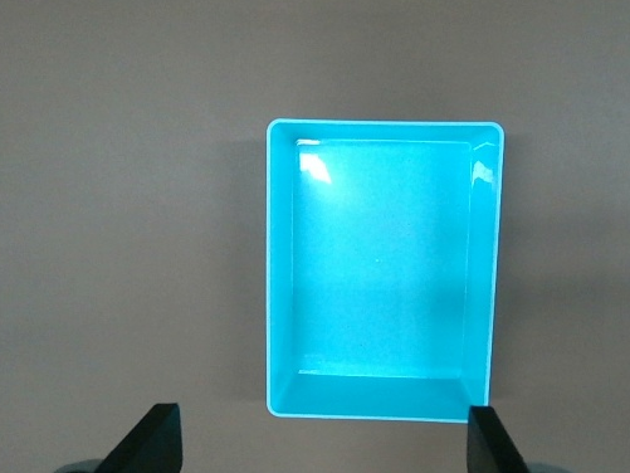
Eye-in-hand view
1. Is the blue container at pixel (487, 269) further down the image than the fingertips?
No.
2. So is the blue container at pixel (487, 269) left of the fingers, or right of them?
I'm going with right.
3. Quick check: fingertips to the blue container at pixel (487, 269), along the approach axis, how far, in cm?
Looks like 38 centimeters.
